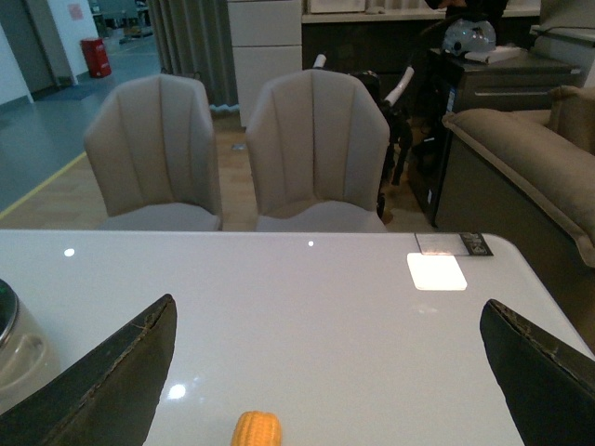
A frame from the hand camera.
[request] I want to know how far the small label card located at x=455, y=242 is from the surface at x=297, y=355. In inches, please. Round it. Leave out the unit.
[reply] 16
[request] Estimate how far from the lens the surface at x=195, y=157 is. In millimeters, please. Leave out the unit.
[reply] 1173
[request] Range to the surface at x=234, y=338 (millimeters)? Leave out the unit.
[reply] 549
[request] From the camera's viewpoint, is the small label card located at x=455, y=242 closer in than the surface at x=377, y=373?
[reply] no
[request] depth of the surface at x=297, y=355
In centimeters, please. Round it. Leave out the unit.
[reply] 52
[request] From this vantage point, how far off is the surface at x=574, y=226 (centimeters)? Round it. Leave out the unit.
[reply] 96
